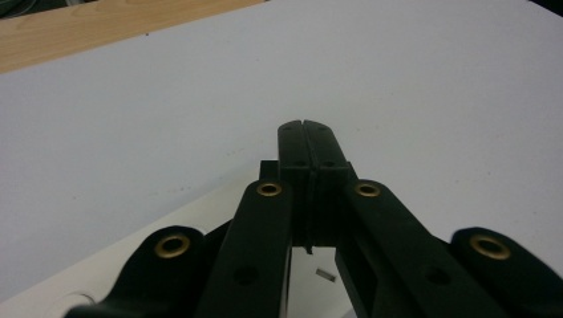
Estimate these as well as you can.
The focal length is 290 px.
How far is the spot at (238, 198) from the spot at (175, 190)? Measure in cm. 4.9 cm
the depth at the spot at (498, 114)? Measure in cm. 21.9 cm
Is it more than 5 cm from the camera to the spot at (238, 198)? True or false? true
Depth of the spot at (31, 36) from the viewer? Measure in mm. 231 mm
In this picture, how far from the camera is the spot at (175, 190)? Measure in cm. 15.4 cm
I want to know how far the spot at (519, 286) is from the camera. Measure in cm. 5.0 cm
